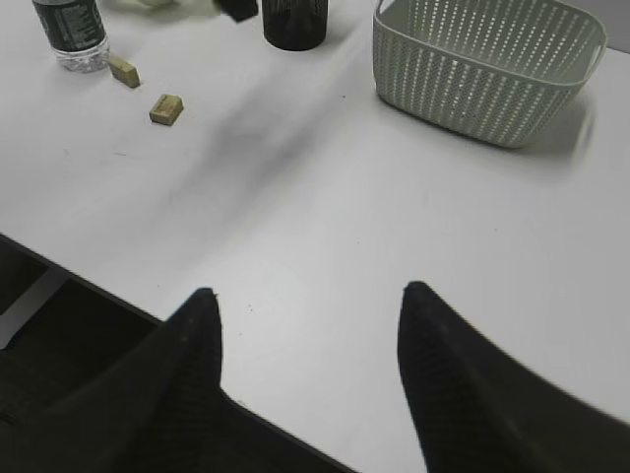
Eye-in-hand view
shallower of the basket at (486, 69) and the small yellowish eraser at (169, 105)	basket
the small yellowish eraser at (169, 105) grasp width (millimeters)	25
